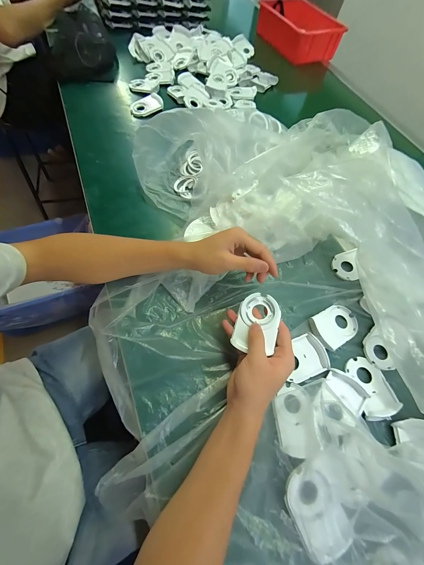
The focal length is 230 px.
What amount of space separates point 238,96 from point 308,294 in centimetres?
64.4

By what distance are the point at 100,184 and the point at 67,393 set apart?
42.0 cm

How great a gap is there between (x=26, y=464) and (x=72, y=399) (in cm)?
11.8

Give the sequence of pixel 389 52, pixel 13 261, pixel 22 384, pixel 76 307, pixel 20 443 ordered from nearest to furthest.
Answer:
pixel 13 261 → pixel 20 443 → pixel 22 384 → pixel 76 307 → pixel 389 52

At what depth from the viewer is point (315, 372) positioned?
33.3cm

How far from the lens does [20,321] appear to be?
0.960 metres

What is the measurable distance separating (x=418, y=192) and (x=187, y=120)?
43.7 cm

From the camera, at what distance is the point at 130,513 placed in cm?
26.1

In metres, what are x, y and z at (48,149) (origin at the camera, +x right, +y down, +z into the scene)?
(-1.084, -0.878, 1.492)

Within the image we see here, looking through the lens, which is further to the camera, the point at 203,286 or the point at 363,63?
the point at 363,63

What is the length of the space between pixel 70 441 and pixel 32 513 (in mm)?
93

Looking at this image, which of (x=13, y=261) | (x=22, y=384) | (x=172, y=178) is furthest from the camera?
(x=172, y=178)

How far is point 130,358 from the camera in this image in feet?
0.972

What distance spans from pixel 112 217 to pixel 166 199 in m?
0.112

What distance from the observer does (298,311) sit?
37.9 cm

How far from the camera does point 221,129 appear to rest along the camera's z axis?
449mm

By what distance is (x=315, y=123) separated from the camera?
473 mm

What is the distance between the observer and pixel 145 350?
30.3cm

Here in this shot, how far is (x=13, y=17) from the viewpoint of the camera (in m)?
0.678

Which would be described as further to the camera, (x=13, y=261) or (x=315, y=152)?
(x=315, y=152)

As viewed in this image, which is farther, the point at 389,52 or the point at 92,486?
the point at 389,52

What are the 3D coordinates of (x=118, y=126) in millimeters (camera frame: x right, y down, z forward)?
(-229, -384, 554)

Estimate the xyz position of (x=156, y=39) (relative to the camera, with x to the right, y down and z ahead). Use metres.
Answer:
(-0.176, -0.772, 0.717)
